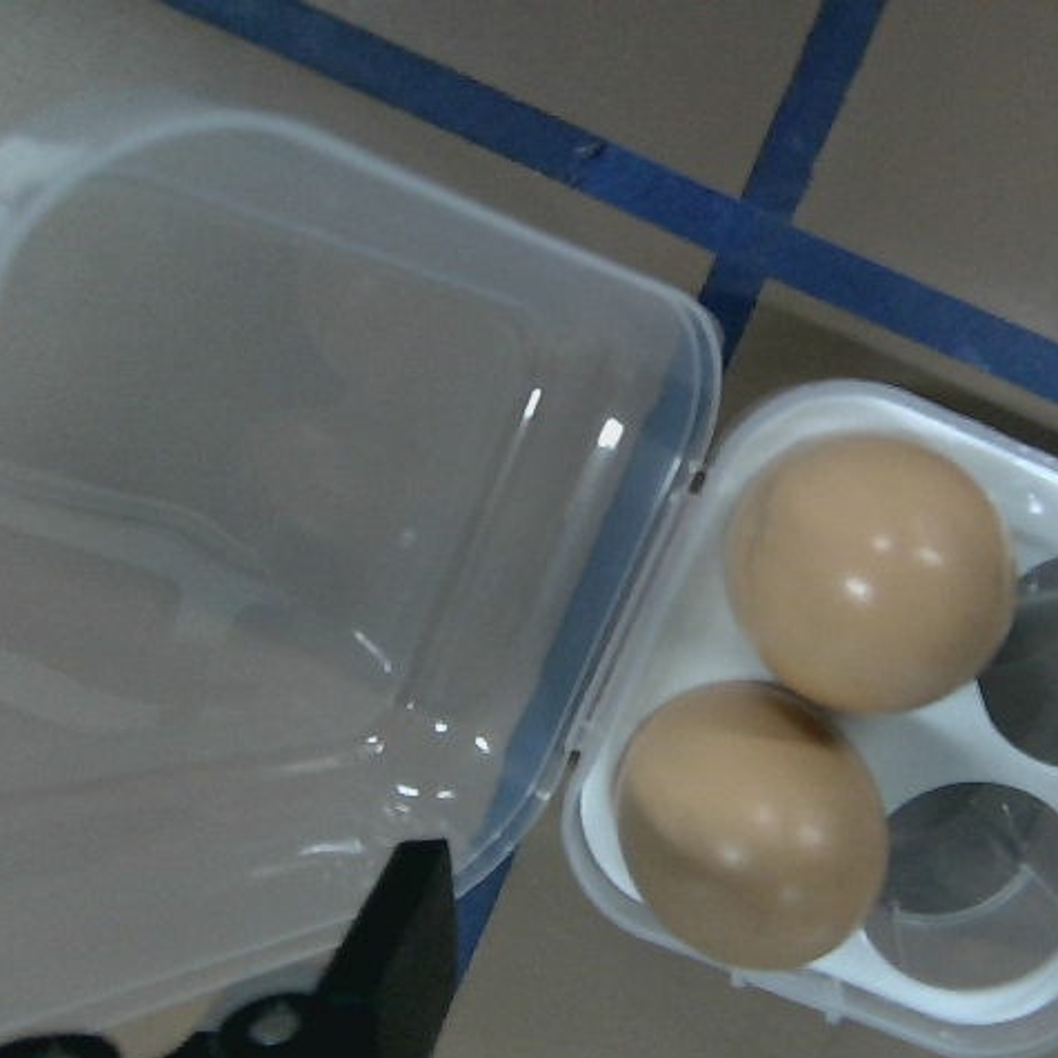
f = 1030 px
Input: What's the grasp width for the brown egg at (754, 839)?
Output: To fit around the brown egg at (754, 839), the fingers should spread 1.7 in.
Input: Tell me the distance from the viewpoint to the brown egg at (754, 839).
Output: Judging by eye, the brown egg at (754, 839) is 5.7 in from the camera.
